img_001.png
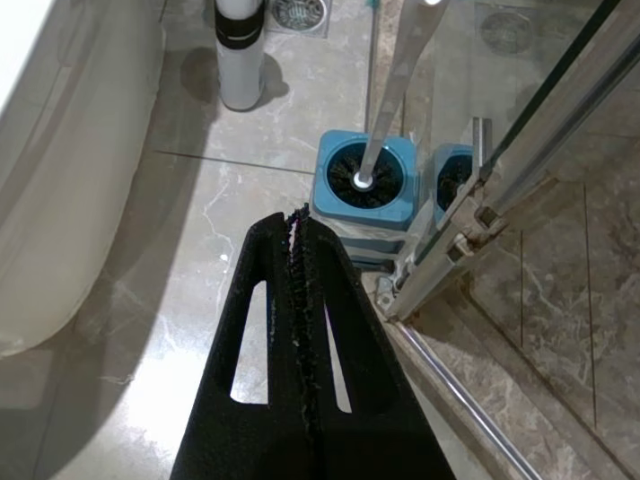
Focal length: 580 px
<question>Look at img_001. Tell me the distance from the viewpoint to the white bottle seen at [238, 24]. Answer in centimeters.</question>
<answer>67 cm</answer>
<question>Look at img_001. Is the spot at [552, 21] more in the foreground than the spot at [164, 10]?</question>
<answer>Yes</answer>
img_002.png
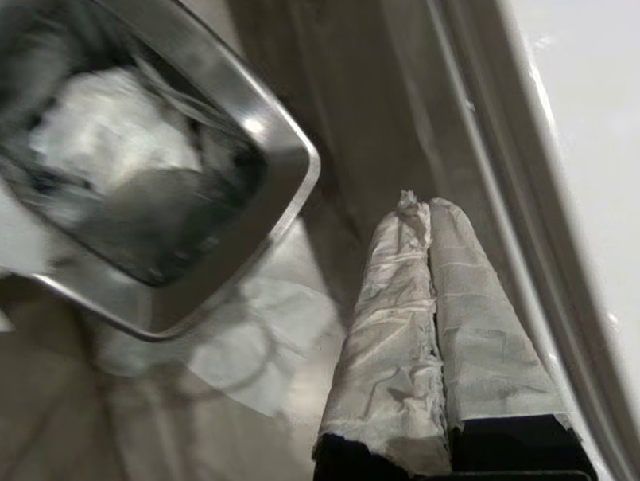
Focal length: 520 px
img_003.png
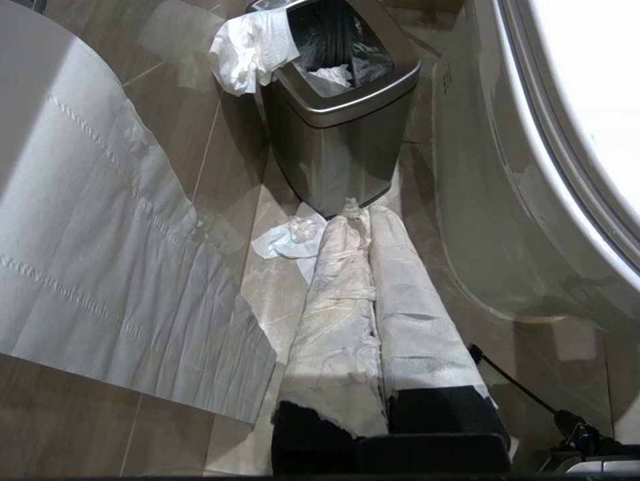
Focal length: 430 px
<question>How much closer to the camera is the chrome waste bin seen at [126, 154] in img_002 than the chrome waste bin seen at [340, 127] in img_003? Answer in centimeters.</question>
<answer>12 cm</answer>
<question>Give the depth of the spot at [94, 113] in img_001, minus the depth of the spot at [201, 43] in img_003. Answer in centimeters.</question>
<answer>8 cm</answer>
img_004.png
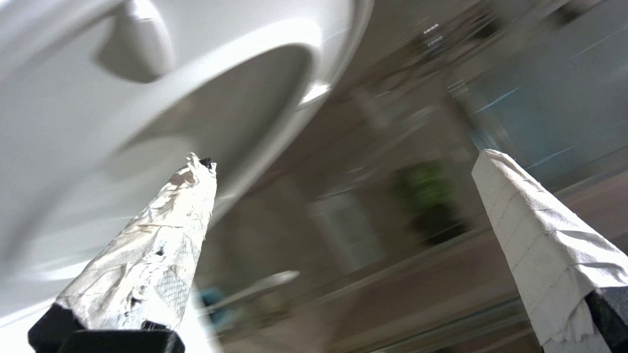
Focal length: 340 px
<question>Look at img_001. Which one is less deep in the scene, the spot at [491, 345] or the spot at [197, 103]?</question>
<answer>The spot at [491, 345]</answer>
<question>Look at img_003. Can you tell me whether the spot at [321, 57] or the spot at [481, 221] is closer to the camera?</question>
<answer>The spot at [481, 221]</answer>
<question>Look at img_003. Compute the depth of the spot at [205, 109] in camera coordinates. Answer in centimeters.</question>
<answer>51 cm</answer>
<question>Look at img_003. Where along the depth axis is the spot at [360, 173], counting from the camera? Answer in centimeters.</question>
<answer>69 cm</answer>
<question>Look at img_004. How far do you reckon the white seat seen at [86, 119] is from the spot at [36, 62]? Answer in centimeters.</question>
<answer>4 cm</answer>
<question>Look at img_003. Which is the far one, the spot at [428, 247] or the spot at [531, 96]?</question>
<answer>The spot at [428, 247]</answer>
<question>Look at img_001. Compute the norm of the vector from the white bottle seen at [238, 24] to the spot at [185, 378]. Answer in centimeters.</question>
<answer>42 cm</answer>
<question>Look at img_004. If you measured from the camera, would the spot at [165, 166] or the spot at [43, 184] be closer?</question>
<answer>The spot at [43, 184]</answer>
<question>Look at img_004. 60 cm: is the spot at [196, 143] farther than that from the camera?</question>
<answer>No</answer>
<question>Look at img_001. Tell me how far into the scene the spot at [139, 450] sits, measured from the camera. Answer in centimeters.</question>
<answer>63 cm</answer>
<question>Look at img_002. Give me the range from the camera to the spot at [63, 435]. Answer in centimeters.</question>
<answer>50 cm</answer>
